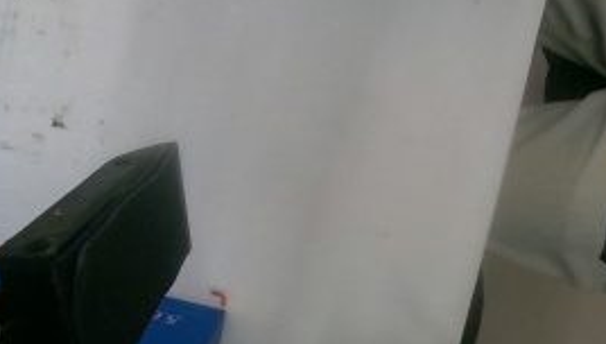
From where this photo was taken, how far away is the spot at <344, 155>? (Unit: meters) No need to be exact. 0.28
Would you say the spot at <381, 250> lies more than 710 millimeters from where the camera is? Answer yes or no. no
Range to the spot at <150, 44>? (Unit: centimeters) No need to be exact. 28
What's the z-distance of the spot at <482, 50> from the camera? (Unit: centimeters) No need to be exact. 27
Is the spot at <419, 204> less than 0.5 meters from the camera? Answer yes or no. yes
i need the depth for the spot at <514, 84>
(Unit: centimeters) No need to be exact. 27
